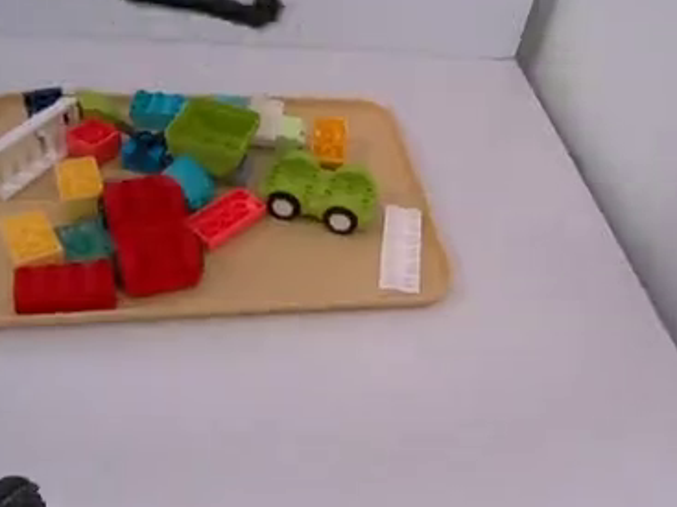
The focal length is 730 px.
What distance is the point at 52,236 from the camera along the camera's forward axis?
1.757 ft

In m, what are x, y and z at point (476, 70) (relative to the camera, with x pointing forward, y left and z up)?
(0.834, -0.162, 0.213)

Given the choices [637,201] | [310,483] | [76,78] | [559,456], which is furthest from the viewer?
[76,78]

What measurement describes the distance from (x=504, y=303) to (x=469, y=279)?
0.035m

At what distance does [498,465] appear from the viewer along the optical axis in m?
0.473

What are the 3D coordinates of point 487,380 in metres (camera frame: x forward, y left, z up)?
(0.521, -0.109, -0.093)

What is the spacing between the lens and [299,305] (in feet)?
1.770

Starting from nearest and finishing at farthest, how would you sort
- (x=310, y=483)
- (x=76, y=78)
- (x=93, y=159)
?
(x=310, y=483)
(x=93, y=159)
(x=76, y=78)

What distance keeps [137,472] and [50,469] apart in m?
0.049

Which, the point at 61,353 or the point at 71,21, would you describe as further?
the point at 71,21

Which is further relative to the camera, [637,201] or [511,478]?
[637,201]

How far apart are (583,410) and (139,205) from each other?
35.9cm

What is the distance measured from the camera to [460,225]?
0.637 meters

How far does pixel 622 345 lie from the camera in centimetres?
56.3

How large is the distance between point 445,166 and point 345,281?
7.54 inches

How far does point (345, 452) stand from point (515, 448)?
116 millimetres

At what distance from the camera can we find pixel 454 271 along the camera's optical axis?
595mm

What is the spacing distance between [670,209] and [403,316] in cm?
26.5

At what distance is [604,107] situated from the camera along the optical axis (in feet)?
2.363

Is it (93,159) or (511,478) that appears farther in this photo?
(93,159)

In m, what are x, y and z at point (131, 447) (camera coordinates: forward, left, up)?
(0.452, 0.126, -0.119)

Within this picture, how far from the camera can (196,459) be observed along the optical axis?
45.1cm

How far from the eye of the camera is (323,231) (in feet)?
1.981
